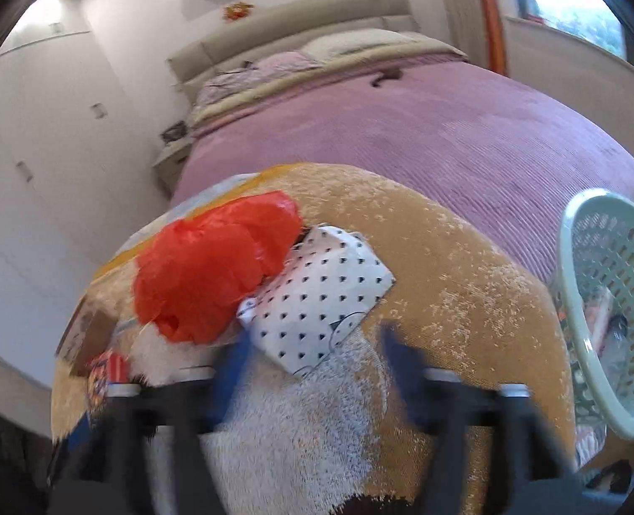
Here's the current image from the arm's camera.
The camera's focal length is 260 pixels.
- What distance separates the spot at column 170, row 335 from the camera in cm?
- Estimated at 14.5 centimeters.
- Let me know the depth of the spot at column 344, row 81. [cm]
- Estimated at 111.7 centimeters.
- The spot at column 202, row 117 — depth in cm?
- I'd estimate 113.0 centimeters.
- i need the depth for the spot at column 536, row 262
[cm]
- The camera is 29.7 centimeters from the spot at column 536, row 262.
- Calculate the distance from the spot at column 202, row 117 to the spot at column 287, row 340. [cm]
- About 140.1 centimeters apart.
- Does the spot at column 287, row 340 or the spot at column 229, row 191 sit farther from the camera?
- It's the spot at column 229, row 191.
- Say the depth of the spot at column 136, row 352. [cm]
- Looks like 18.0 centimeters.
